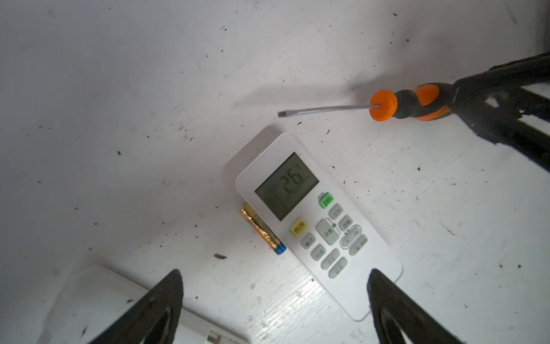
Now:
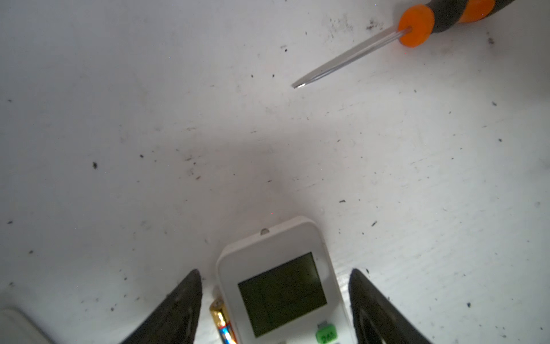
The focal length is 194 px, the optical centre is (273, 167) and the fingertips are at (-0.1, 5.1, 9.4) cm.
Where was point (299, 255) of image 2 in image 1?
[287, 157]
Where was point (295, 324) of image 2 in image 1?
[303, 203]
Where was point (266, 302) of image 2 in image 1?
[278, 196]
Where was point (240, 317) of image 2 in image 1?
[264, 211]
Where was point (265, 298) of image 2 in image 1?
[276, 194]
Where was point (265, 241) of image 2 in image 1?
[260, 156]
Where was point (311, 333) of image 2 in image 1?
[316, 203]
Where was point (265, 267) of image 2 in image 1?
[268, 173]
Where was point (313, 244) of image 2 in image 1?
[294, 145]
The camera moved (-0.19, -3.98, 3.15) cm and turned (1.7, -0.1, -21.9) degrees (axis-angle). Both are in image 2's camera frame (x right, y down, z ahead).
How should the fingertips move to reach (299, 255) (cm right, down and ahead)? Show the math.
Match in image 1: (287, 157)
Lens distortion: small
With the camera's turn undone = (287, 157) rotated by (-1.7, 0.1, 21.9) degrees = (289, 169)
Disparity in y = 169 − 255 = -86 px
Pixels from centre = 169 − 167 = 2 px
Depth = (focal length × move down − pixels from centre × move ahead) ÷ disparity = (194 × (-3.98) − 2 × 3.15) ÷ (-86) = (-772.12 − 6.3) ÷ (-86) = -778.42 ÷ (-86) = 9.1 cm
Right of the camera ≈ 1.2 cm
Down from the camera ≈ 3.8 cm
From the fingertips = (right, down, depth) − fingertips = (1.2, 3.8, 9.1) − (-0.1, 5.1, 9.4) = (1.3, -1.3, -0.3) cm
Is that point where the fingertips would close? maybe
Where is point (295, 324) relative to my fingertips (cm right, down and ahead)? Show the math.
Match in image 1: (303, 203)
Lens distortion: small
With the camera's turn undone = (303, 203) rotated by (-1.7, 0.1, 21.9) degrees = (287, 218)
Disparity in y = 218 − 324 = -106 px
Pixels from centre = 218 − 167 = 51 px
Depth = (focal length × move down − pixels from centre × move ahead) ÷ disparity = (194 × (-3.98) − 51 × 3.15) ÷ (-106) = (-772.12 − 160.65) ÷ (-106) = -932.77 ÷ (-106) = 8.8 cm
Right of the camera ≈ 1.0 cm
Down from the camera ≈ 6.7 cm
From the fingertips = (right, down, depth) − fingertips = (1.0, 6.7, 8.8) − (-0.1, 5.1, 9.4) = (1.1, 1.6, -0.6) cm
Is that point where the fingertips would close? maybe
